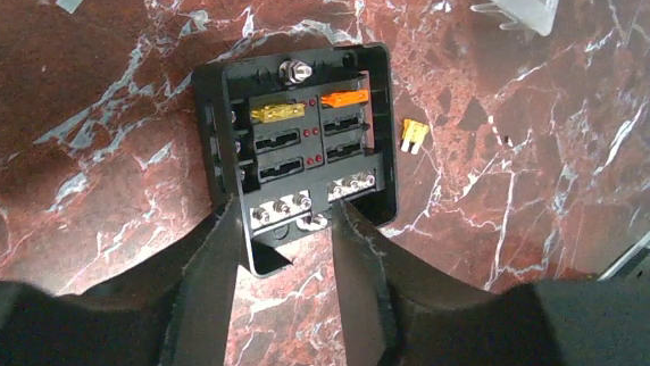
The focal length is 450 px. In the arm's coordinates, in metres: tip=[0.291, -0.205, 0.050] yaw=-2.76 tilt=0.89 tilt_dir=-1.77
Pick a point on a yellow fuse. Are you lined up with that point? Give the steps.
Yellow fuse: at (272, 114)
Where the gripper would land, going straight down: (224, 183)
Offset right in the picture ≈ 0.017 m
Offset up in the picture ≈ 0.027 m
Picture right, in the arm's axes = (cos(yaw), sin(yaw)) = (cos(-2.76), sin(-2.76)) = (-0.928, -0.372)
Picture up, in the arm's axes = (-sin(yaw), cos(yaw)) = (0.372, -0.928)
Move = offset right · picture right + offset up · picture up = 0.017 · (-0.928, -0.372) + 0.027 · (0.372, -0.928) = (-0.006, -0.031) m
Goal = tip + move = (0.291, -0.205) + (-0.006, -0.031) = (0.285, -0.236) m
Distance to move = √((-0.006)² + (-0.031)²) = 0.032 m
Lined up (within 0.02 m)? 0.032 ≥ 0.02, so no
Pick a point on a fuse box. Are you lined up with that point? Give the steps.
Fuse box: at (298, 134)
Where the gripper would land, going straight down: (224, 183)
Offset right in the picture ≈ 0.034 m
Offset up in the picture ≈ 0.018 m
Picture right, in the arm's axes = (cos(yaw), sin(yaw)) = (cos(-2.76), sin(-2.76)) = (-0.928, -0.372)
Picture up, in the arm's axes = (-sin(yaw), cos(yaw)) = (0.372, -0.928)
Move = offset right · picture right + offset up · picture up = 0.034 · (-0.928, -0.372) + 0.018 · (0.372, -0.928) = (-0.025, -0.029) m
Goal = tip + move = (0.291, -0.205) + (-0.025, -0.029) = (0.266, -0.234) m
Distance to move = √((-0.025)² + (-0.029)²) = 0.038 m
Lined up (within 0.02 m)? 0.038 ≥ 0.02, so no
